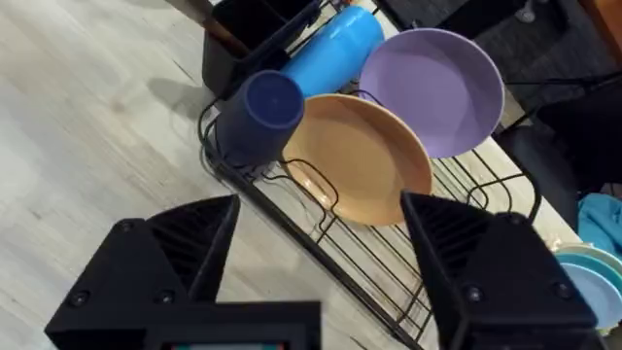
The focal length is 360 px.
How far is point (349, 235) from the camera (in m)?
0.473
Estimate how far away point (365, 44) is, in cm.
43.4
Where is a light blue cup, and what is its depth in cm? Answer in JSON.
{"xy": [330, 49], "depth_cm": 41.3}
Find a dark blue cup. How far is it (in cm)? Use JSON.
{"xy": [260, 116], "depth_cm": 28.0}
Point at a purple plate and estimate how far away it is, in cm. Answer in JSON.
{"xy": [437, 88], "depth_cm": 44.4}
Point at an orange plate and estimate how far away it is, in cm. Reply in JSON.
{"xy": [359, 160], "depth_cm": 39.6}
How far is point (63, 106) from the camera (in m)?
0.364
